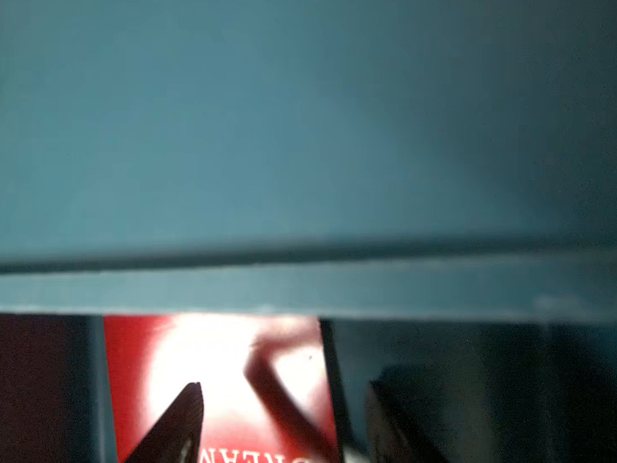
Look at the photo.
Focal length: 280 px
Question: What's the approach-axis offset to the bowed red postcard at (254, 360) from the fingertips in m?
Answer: 0.011

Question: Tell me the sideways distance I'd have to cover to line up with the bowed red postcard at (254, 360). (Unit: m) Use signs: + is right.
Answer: -0.006

